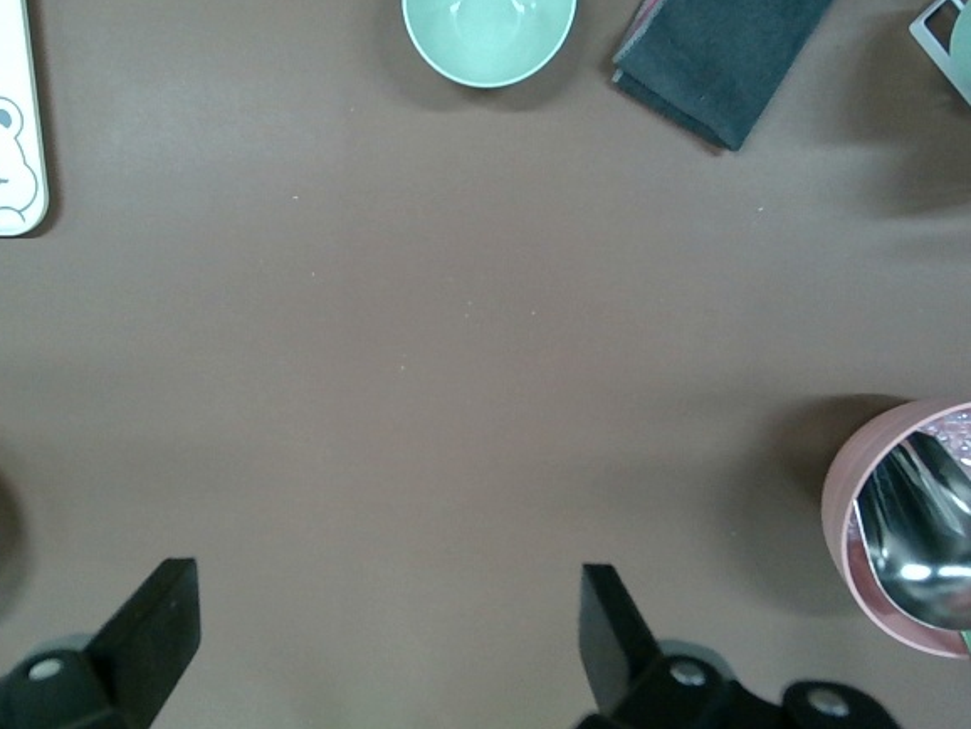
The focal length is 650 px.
Prompt: How far do I shift left or right to line up with the pink bowl at column 860, row 456?
Options: 0.322 metres left | 0.322 metres right
Response: 0.322 metres right

Prompt: In the direction the gripper is pointing, how far off is the pink bowl at column 860, row 456?
Options: 0.298 metres | 0.139 metres
Response: 0.298 metres

